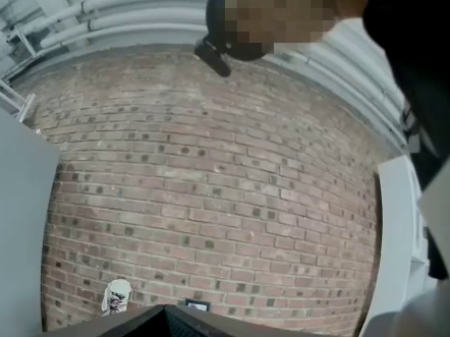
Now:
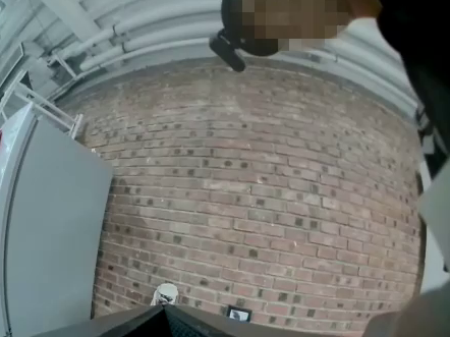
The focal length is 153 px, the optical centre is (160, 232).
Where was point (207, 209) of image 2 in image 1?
[161, 198]
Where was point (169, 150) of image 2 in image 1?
[123, 133]
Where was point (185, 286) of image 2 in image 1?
[139, 281]
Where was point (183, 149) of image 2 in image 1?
[138, 133]
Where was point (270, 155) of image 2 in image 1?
[229, 144]
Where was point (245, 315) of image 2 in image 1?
[204, 307]
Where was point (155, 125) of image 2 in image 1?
[110, 107]
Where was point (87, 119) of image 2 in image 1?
[39, 100]
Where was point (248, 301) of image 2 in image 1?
[206, 294]
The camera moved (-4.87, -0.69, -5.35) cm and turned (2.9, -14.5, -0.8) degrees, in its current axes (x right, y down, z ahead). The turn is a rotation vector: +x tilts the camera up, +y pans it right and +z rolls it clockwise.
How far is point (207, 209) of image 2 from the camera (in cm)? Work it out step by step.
Same point in image 1: (161, 198)
Lens distortion: small
Corrected for the turn = (161, 198) rotated by (-2.9, 14.5, 0.8) degrees = (201, 205)
Parallax in x = 201 − 207 = -6 px, too small to triangulate
Depth ≈ 69.8 cm
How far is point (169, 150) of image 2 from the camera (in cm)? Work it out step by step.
Same point in image 1: (123, 133)
Lens distortion: too large to triangulate
Depth ≈ 78.3 cm
